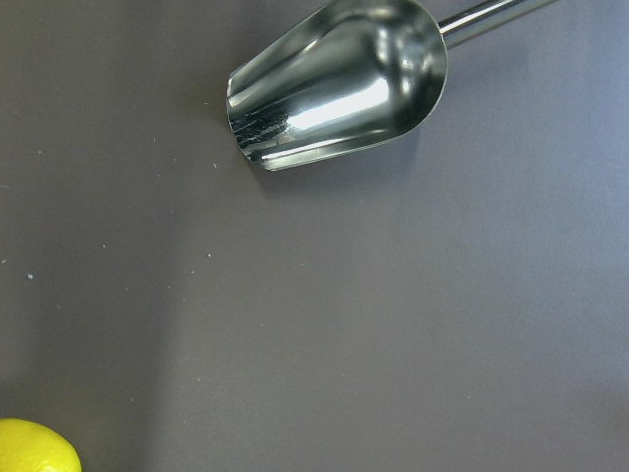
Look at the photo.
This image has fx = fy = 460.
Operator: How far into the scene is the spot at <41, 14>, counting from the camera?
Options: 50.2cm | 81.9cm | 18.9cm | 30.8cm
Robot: 30.8cm
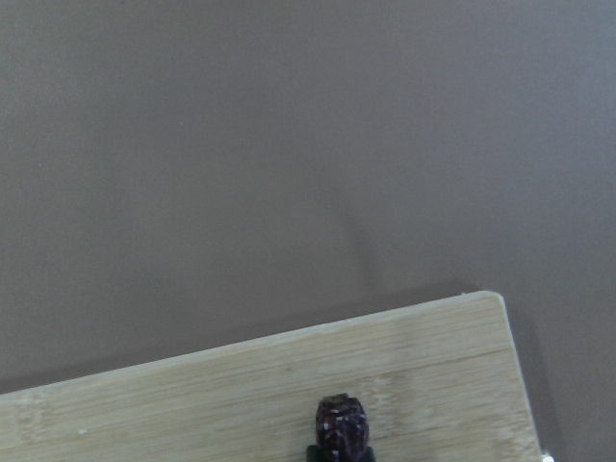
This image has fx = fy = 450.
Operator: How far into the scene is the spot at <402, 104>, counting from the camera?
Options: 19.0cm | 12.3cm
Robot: 19.0cm
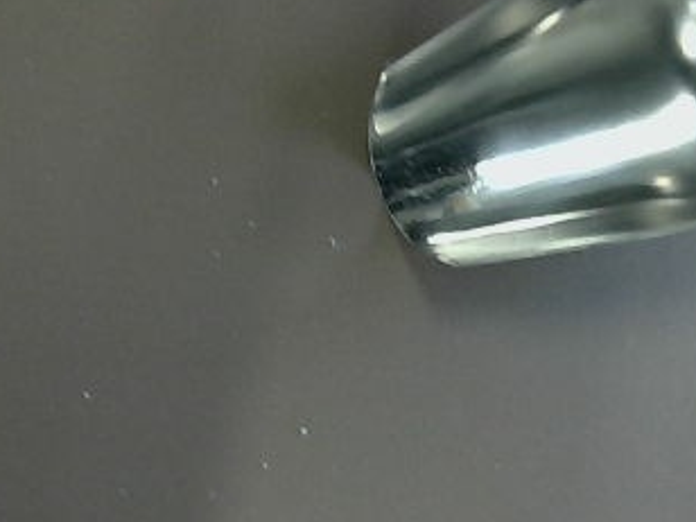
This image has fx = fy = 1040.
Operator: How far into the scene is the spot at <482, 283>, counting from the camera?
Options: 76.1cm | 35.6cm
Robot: 35.6cm
